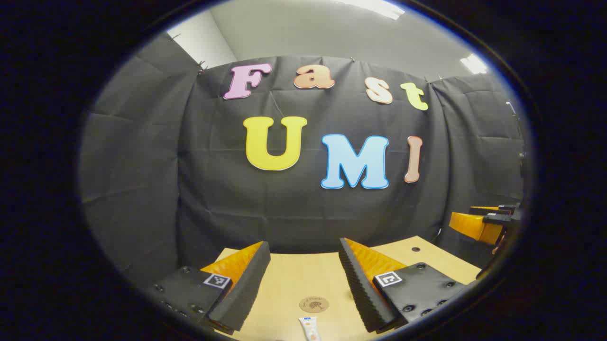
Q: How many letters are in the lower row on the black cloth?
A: There are three letters in the lower row.
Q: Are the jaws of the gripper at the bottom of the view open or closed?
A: Open
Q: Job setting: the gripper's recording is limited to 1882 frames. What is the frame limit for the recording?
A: 1882 frames
Q: How far back from the lens is the desk at pixel (294, 279)? Report lengths in cm.
A: 42.7 cm
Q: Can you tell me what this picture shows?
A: A fisheye view of an open gripper over a light wooden table, with a white tube on it, a black cloth backdrop carrying colourful letters, and another orange and black device at the right.
Q: Kindly provide the distance between the point at (353, 128) and the desk at pixel (294, 279). Report lengths in cm.
A: 88.2 cm
